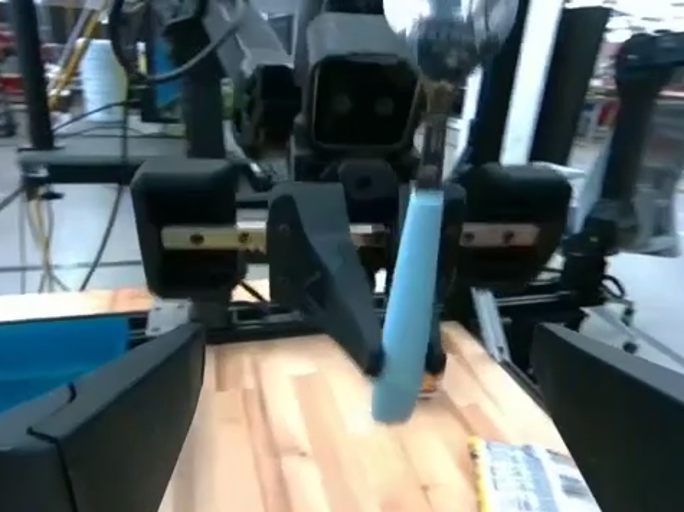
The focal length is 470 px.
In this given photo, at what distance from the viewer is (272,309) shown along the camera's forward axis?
668 millimetres

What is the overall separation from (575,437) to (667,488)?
22mm

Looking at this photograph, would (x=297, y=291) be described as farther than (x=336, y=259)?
Yes

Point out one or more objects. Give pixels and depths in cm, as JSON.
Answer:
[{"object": "spoon", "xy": [414, 271], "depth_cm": 12.7}, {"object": "metal bowl", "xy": [450, 32], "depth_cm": 10.6}]

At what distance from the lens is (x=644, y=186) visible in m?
2.104

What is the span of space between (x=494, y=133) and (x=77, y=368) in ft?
1.962

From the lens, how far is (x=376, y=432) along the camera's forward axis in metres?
0.492

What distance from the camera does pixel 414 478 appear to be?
1.444ft

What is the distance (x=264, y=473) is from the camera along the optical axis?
0.430 meters

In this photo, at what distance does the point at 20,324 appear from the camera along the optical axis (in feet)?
1.673

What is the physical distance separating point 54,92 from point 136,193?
105.3 cm

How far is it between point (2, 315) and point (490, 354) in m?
0.680

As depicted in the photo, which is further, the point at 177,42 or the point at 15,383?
the point at 15,383

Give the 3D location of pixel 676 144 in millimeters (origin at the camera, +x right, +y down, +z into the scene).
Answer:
(1514, -506, 2143)

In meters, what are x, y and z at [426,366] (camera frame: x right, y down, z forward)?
(0.026, 0.034, 0.142)

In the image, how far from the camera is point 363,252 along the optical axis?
0.703ft

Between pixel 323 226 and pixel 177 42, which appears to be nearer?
pixel 323 226

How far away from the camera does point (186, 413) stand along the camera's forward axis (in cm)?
9.4
